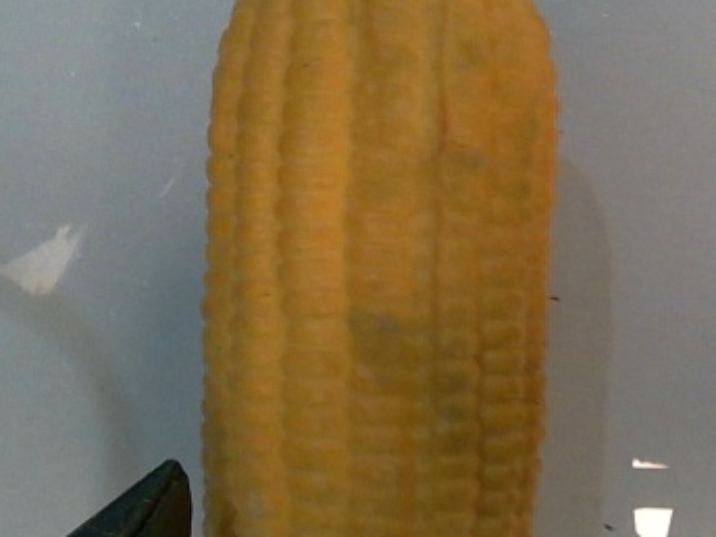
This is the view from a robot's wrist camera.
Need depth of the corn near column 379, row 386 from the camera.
approx. 10.2cm
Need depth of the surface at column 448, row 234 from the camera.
approx. 10.4cm
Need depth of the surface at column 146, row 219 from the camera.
approx. 16.4cm
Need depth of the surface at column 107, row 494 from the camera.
approx. 16.4cm
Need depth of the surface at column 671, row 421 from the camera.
approx. 14.6cm
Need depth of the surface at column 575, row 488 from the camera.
approx. 14.8cm
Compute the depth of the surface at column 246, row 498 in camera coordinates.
approx. 10.5cm
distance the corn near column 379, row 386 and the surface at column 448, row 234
approx. 2.1cm
